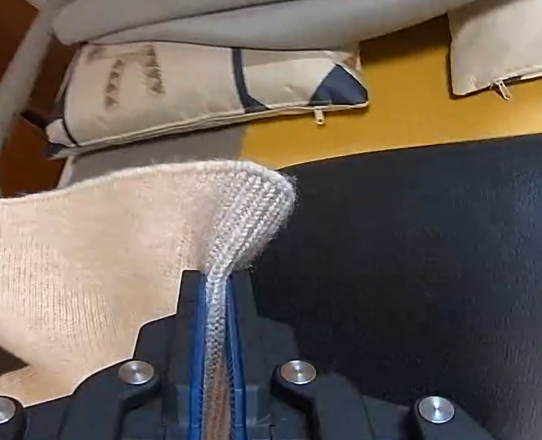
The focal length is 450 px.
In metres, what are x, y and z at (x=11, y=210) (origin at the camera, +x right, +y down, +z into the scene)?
(-0.133, -0.002, 0.203)

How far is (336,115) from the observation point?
47.7 centimetres

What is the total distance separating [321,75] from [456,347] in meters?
0.336

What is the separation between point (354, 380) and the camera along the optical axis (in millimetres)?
180

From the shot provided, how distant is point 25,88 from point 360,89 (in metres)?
0.570

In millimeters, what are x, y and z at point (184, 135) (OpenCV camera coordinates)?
(-114, -112, 579)

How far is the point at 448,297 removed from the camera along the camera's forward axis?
17.3cm

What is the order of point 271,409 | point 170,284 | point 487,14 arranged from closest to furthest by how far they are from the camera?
point 271,409
point 170,284
point 487,14

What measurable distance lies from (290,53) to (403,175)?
283mm

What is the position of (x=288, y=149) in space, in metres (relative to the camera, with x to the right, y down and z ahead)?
(0.020, -0.079, 0.498)

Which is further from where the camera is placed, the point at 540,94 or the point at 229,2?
the point at 229,2

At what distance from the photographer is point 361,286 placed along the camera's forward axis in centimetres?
19.6

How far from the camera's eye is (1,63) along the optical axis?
42.64 inches

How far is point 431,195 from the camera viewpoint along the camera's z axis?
0.193 metres

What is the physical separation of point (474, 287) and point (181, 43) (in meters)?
0.456

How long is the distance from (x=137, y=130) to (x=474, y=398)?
53.0 cm

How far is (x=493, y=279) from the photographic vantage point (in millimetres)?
165

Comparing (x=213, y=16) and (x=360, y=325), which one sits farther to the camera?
(x=213, y=16)

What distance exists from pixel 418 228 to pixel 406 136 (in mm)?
263

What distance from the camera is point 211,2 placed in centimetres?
46.1

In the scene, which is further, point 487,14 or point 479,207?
point 487,14

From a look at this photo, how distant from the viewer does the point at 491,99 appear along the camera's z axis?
1.281 ft

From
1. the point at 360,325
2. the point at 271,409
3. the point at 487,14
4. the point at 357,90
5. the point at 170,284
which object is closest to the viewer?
the point at 271,409
